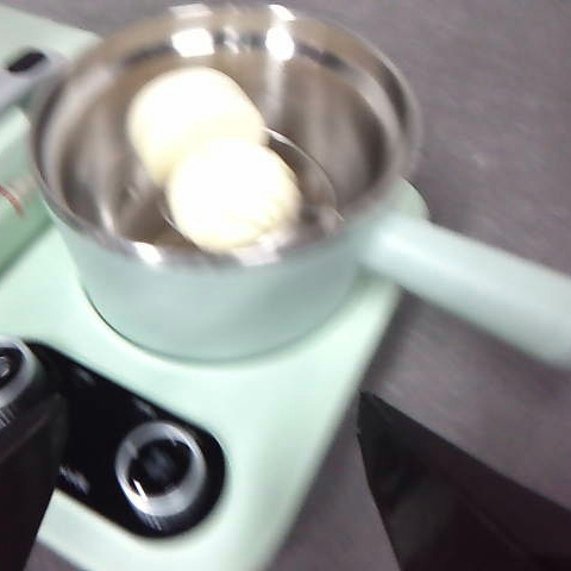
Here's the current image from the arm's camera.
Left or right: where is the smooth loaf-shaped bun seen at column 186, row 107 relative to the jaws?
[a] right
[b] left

[b] left

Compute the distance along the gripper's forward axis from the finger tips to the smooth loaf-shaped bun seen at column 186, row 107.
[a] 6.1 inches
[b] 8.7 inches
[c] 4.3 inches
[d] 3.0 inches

[a] 6.1 inches

